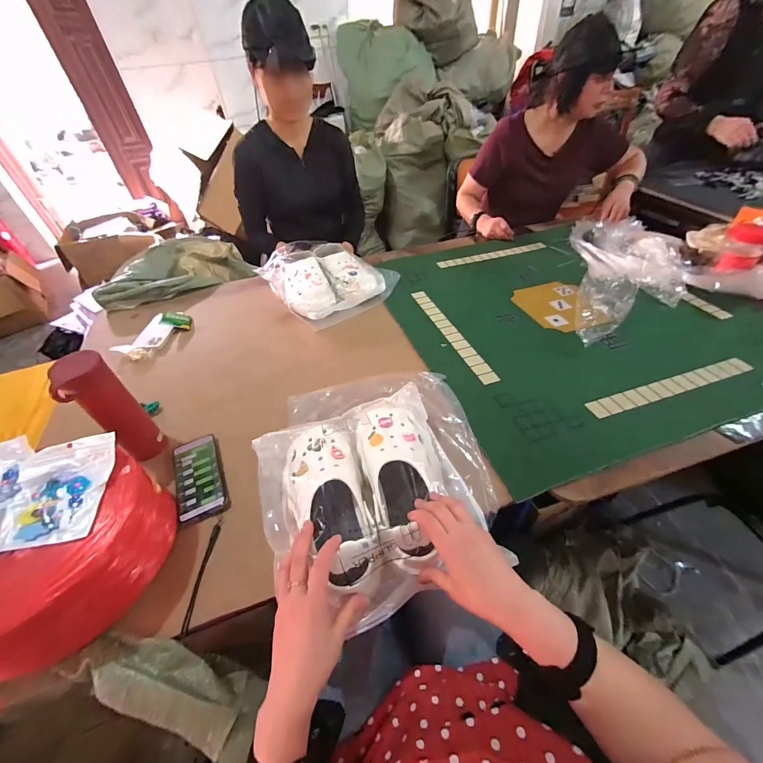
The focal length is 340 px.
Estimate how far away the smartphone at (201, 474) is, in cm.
59.9
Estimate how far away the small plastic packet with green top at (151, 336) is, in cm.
89.3
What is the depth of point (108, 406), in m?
0.54
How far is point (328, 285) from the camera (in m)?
0.99
